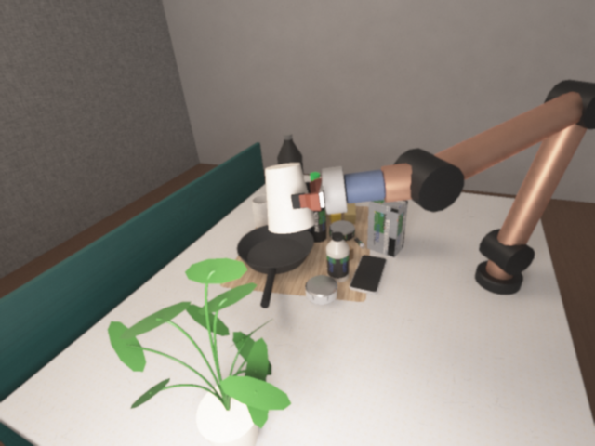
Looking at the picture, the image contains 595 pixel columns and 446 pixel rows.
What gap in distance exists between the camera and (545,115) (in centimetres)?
62.3

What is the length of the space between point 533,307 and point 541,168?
33.5cm

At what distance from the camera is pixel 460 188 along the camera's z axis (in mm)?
551

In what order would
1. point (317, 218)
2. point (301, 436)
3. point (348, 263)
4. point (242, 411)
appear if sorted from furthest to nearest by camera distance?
1. point (317, 218)
2. point (348, 263)
3. point (301, 436)
4. point (242, 411)

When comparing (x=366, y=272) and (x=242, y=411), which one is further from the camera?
(x=366, y=272)

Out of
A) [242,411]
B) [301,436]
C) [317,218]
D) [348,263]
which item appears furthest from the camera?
[317,218]

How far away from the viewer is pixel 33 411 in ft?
2.243

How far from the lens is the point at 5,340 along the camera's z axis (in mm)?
781

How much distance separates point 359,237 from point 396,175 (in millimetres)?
588

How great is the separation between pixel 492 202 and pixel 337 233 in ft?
2.383

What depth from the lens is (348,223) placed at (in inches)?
45.04

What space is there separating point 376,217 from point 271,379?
0.530 m

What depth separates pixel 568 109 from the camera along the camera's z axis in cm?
63.7

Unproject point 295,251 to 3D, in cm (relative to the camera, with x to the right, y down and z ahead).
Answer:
(-0.7, 9.0, 108.2)

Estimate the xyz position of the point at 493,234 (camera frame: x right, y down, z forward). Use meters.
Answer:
(0.493, 0.029, 0.857)

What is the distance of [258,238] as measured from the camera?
1.140 metres

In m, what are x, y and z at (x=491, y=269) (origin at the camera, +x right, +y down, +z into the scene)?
(0.496, 0.120, 0.869)

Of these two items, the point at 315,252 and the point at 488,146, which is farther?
the point at 315,252

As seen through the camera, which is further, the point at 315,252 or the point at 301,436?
the point at 315,252

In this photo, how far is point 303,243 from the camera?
110.6 centimetres

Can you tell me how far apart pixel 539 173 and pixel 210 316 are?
0.750 m

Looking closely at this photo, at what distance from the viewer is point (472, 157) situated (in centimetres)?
57.1

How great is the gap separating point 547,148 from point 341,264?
20.79 inches
